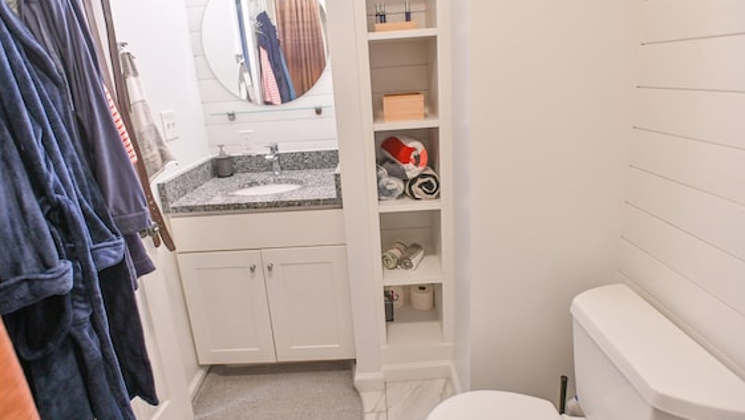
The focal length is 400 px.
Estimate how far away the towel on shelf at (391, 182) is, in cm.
162.6
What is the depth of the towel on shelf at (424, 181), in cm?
162.1
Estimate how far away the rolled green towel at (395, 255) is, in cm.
178.5
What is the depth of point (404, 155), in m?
1.62
